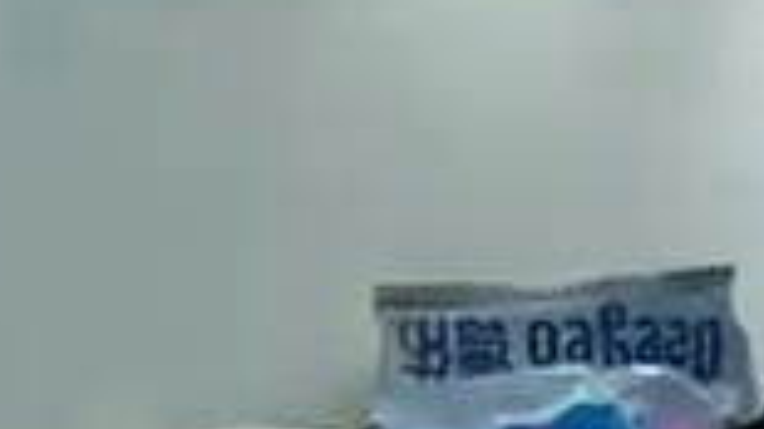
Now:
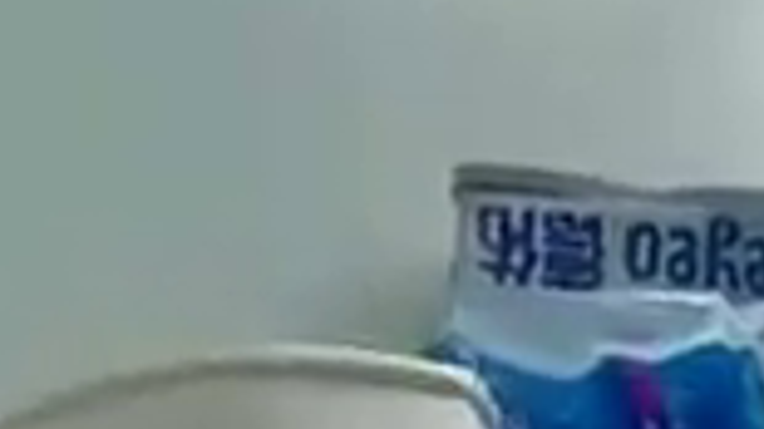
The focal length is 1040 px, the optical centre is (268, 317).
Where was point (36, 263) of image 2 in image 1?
[46, 403]
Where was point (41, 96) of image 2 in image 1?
[40, 266]
